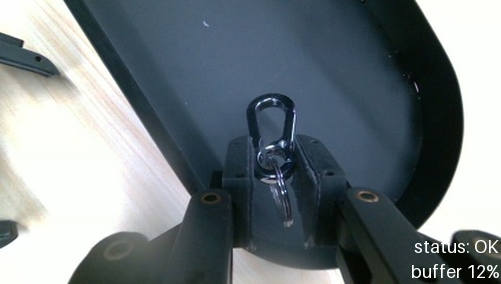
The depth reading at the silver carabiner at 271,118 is 6 in.
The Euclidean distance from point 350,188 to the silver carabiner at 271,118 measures 4 in.
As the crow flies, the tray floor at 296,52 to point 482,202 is 6 in.
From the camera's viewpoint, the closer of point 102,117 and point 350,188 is point 350,188.
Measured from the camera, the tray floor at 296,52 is 6 in away.
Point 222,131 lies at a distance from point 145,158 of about 2 in.
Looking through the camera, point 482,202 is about 7 in away.
